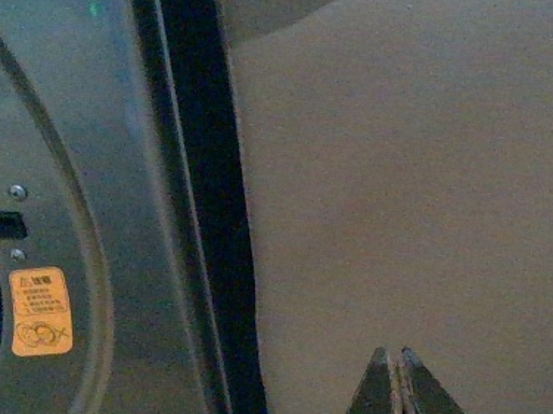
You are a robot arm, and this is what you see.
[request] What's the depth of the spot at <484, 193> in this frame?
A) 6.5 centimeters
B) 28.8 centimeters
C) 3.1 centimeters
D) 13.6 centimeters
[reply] B)
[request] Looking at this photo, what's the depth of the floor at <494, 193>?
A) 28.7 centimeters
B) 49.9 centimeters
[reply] A)
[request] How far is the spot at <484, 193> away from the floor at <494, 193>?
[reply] 0.5 centimeters
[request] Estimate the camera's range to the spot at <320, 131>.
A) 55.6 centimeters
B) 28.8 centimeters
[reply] B)
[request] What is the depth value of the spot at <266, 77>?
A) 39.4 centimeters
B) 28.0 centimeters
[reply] B)
